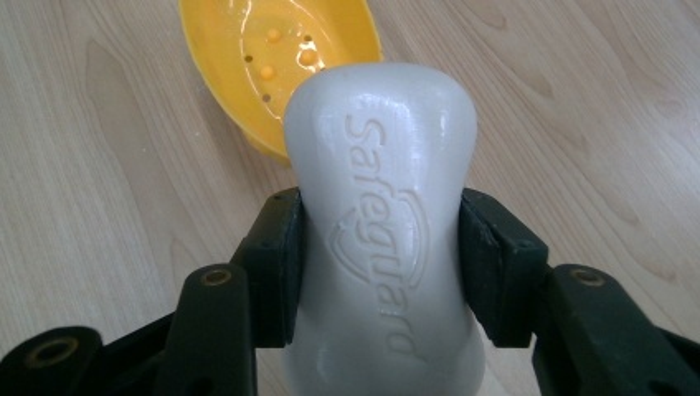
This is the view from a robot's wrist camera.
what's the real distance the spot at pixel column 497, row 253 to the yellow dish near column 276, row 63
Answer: 0.149 meters.
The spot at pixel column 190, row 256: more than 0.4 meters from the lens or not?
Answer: No.
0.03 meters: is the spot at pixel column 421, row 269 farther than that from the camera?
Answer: Yes.
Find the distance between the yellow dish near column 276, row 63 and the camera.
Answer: 0.178 meters.
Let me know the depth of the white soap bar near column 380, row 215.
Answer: 0.070 meters.
